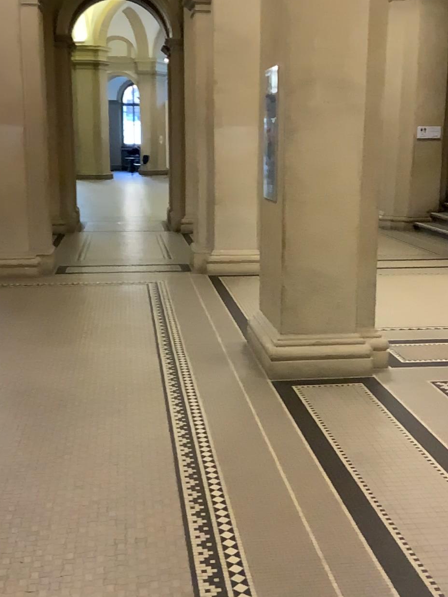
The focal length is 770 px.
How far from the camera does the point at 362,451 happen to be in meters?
4.00

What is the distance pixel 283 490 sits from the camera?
3.55 metres

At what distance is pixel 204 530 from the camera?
3.20m

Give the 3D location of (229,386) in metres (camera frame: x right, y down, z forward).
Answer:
(0.04, 0.56, 4.95)

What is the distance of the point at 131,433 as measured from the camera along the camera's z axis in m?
4.19

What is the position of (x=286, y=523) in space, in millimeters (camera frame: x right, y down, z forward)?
(266, 943, 3255)

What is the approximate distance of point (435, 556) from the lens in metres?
2.99

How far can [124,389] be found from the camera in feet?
15.9

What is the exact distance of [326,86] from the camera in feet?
16.0

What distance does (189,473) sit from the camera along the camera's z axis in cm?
373

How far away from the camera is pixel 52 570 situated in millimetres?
2906

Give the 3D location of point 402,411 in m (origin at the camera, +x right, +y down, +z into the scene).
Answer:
(1.06, 0.67, 4.53)
